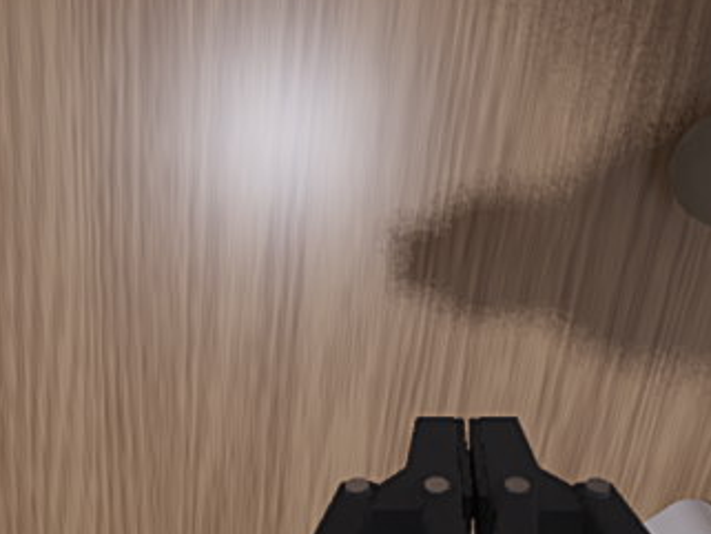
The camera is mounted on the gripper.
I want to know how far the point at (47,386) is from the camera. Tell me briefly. Estimated at 30.1 cm.
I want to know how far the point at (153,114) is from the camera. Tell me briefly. Estimated at 26.1 cm.
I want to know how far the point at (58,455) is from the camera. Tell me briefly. Estimated at 31.1 cm.
